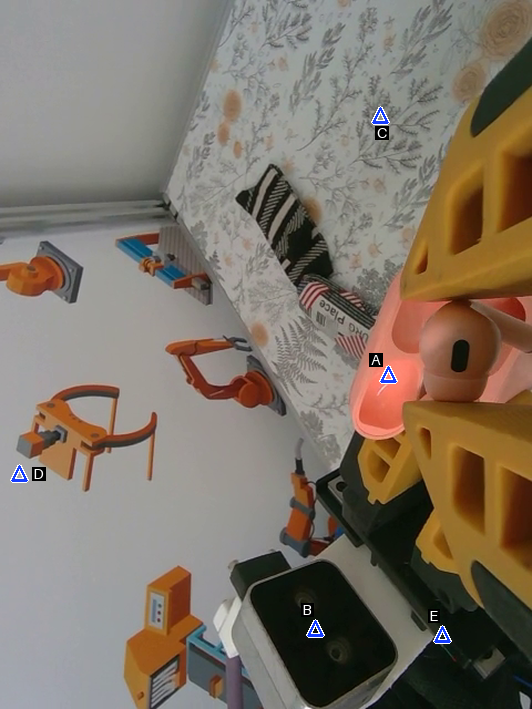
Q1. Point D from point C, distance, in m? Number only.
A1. 0.590

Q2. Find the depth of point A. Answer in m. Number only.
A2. 0.135

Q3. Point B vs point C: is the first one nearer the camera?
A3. Yes

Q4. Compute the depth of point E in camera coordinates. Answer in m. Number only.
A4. 0.153

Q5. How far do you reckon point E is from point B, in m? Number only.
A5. 0.047

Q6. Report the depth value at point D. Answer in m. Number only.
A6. 0.542

